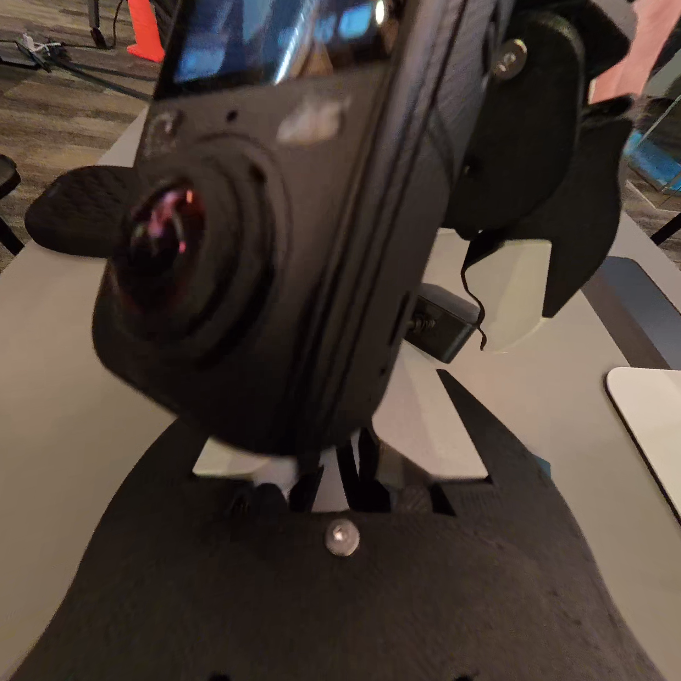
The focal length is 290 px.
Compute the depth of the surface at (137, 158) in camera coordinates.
2.0 inches
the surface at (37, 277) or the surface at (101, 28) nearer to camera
the surface at (37, 277)
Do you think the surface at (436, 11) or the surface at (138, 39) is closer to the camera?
the surface at (436, 11)
